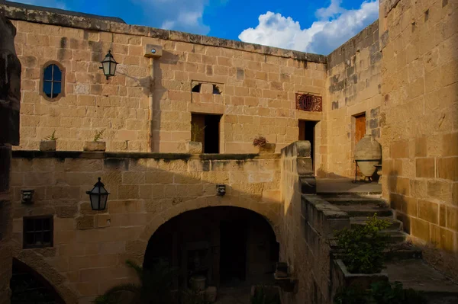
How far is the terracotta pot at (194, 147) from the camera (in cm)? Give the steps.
Opposite edges: (188, 147), (202, 147)
Actual size: about 29.7 cm
Size in the image = 202 - 188 = 14 px
Focal length: about 340 px
Distance = focal length * actual size / size in the image = 340 * 29.7 / 14 = 721.3 cm
